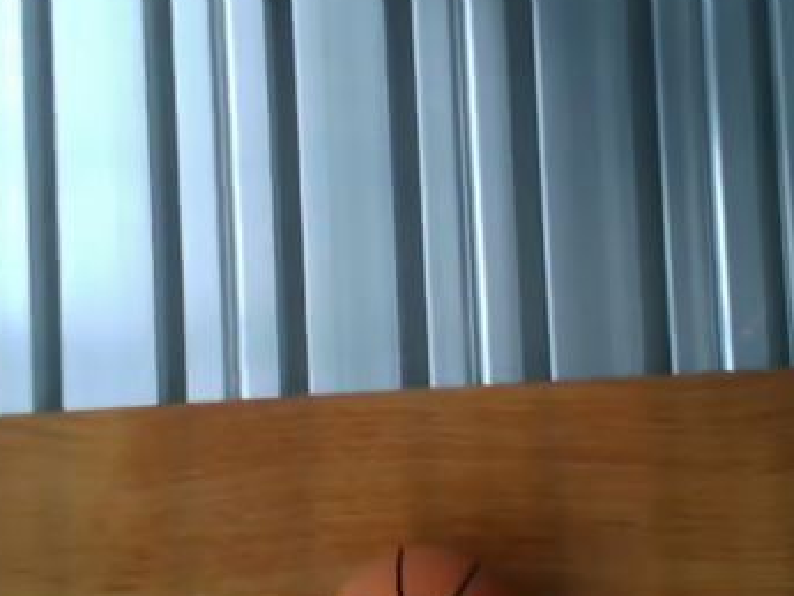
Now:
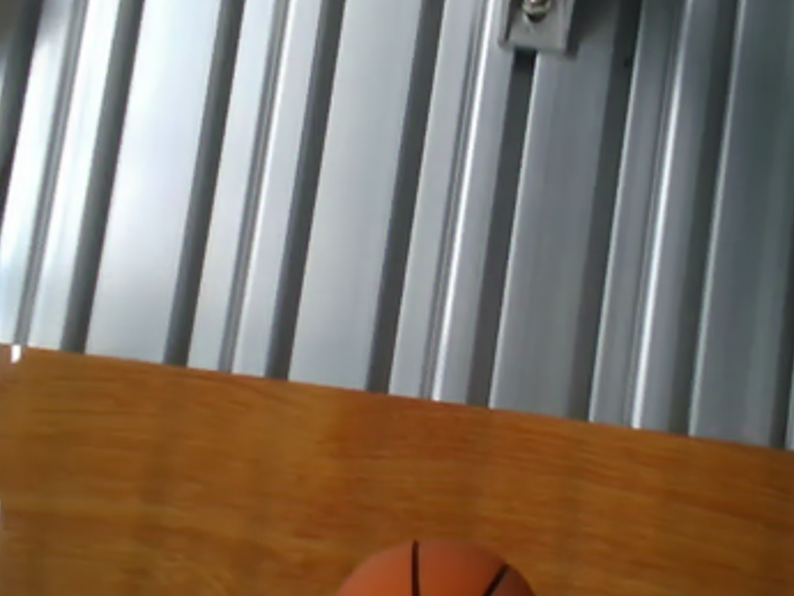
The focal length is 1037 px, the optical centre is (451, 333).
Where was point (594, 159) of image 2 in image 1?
[380, 73]
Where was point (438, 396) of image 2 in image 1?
[247, 394]
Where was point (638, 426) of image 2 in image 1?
[489, 382]
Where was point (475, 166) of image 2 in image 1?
[239, 109]
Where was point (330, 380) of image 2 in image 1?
[115, 401]
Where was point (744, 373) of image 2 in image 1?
[604, 294]
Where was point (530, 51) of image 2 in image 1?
out of view
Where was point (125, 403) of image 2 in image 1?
out of view
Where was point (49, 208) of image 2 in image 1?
out of view
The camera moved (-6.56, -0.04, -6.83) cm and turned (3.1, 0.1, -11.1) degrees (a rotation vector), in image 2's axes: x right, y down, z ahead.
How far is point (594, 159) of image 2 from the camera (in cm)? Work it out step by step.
Match in image 1: (380, 73)
Lens distortion: small
Without the rotation = (380, 73) rotated by (-3.1, -0.1, 11.1) degrees = (424, 123)
Shift in x = 424 - 594 = -170 px
Pixels from centre = 424 - 451 = -27 px
Depth = (focal length · move right - pixels from centre · move ahead) / shift = (1037 · (-6.56) - (-27) · (-6.83)) / (-170) = (-6802.72 - 184.41) / (-170) = -6987.13 / (-170) = 41.1 cm
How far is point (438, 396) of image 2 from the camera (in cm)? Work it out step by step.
Match in image 1: (247, 394)
Lens distortion: small
Without the rotation = (247, 394) rotated by (-3.1, -0.1, 11.1) degrees = (231, 409)
Shift in x = 231 - 438 = -207 px
Pixels from centre = 231 - 451 = -220 px
Depth = (focal length · move right - pixels from centre · move ahead) / shift = (1037 · (-6.56) - (-220) · (-6.83)) / (-207) = (-6802.72 - 1502.6) / (-207) = -8305.32 / (-207) = 40.1 cm
